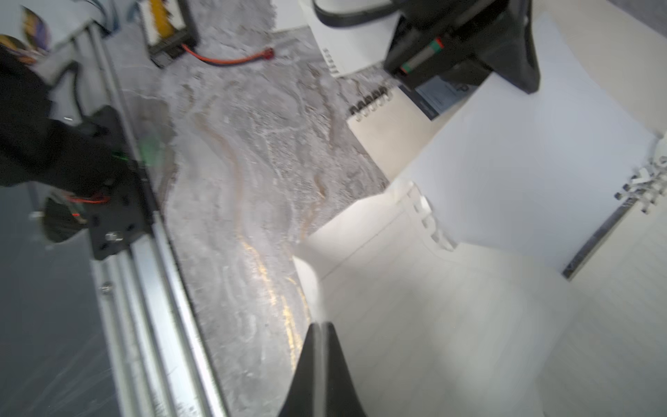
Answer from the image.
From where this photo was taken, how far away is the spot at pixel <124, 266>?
25.2 cm.

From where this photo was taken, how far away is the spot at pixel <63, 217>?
25.2 cm.

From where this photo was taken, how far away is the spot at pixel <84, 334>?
23.6 cm.

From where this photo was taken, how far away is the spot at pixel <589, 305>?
17.2 cm.

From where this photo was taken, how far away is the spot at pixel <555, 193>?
19.5 cm.

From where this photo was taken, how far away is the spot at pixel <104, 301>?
24.3 cm.

